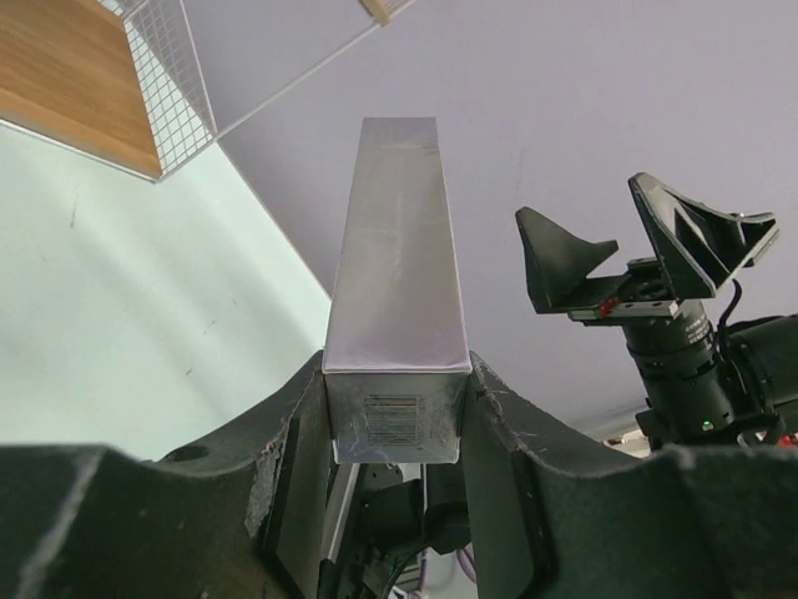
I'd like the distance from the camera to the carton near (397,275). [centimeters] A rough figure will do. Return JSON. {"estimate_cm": 15}
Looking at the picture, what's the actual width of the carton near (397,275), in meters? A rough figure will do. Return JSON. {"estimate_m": 0.04}
